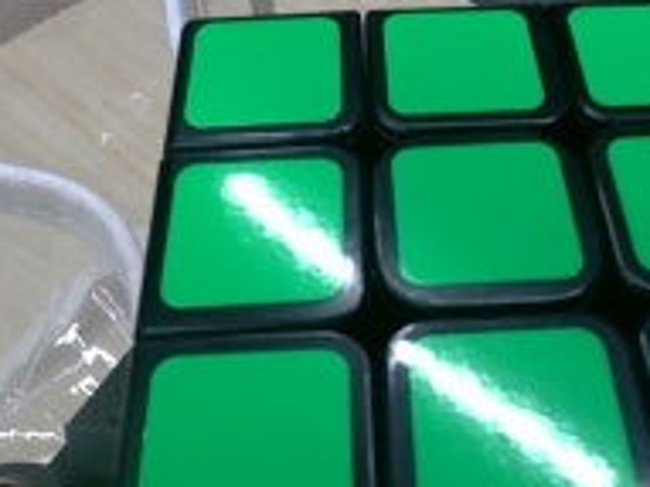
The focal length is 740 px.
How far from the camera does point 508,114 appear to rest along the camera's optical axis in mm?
82

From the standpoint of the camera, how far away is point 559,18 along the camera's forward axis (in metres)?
0.09

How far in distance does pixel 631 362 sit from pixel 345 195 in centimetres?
3.3

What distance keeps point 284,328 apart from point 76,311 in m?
0.28

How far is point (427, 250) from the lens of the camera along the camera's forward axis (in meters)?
0.07

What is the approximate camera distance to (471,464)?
59mm

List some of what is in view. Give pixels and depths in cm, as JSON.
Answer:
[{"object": "puzzle cube", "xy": [484, 287], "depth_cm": 6.9}]

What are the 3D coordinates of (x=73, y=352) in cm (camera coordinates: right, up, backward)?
(-10.5, -4.6, -31.7)

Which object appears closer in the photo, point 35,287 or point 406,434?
point 406,434

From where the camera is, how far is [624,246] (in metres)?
0.07

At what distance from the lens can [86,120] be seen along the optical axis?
38.9cm

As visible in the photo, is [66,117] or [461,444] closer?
[461,444]

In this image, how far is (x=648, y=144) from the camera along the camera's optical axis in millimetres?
77

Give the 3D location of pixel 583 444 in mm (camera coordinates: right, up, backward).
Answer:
(22, -17, -59)

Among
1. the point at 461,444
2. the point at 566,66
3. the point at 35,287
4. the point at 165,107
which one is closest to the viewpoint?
the point at 461,444

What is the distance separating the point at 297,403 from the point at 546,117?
42 mm

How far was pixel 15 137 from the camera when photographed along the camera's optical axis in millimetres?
387

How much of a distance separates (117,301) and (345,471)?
0.28 metres
